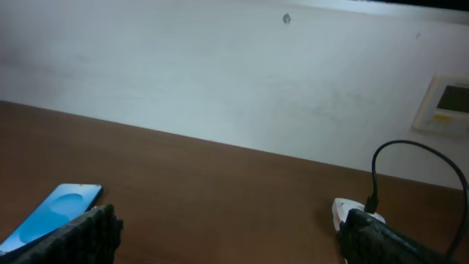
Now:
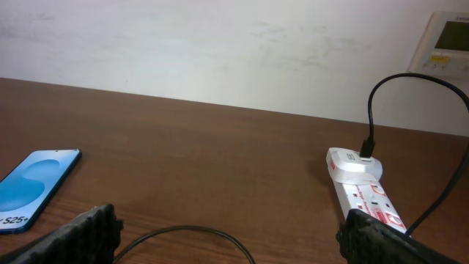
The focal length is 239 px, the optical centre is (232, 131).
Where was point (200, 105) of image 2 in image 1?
[213, 144]
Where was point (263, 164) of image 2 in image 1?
[271, 211]
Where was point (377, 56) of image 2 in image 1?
[382, 111]
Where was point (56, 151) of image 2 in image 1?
[81, 185]
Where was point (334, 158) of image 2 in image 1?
[339, 212]
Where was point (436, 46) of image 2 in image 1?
[438, 106]
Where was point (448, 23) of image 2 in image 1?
[448, 86]
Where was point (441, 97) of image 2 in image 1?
[445, 153]
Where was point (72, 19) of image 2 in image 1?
[106, 61]
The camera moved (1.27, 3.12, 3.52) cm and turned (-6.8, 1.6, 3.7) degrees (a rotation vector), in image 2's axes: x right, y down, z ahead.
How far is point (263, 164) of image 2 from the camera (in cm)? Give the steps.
In image 1: (271, 211)
Lens distortion: small
Without the rotation = (271, 211) rotated by (6.8, -1.6, -3.7) degrees = (267, 178)
Disparity in y = 178 − 164 = 14 px
Pixels from centre = 178 − 131 = 47 px
Depth = (focal length × move down − pixels from centre × move ahead) / disparity = (239 × 3.12 − 47 × 3.52) / 14 = (745.68 − 165.44) / 14 = 580.24 / 14 = 41.4 cm
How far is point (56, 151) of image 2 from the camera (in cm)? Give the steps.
In image 1: (81, 185)
Lens distortion: small
Without the rotation = (81, 185) rotated by (6.8, -1.6, -3.7) degrees = (78, 166)
Disparity in x = 78 − 56 = 22 px
Pixels from centre = 78 − 232 = -154 px
Depth = (focal length × move right − pixels from centre × move ahead) / disparity = (239 × 1.27 − (-154) × 3.52) / 22 = (303.53 − (-542.08)) / 22 = 845.61 / 22 = 38.4 cm
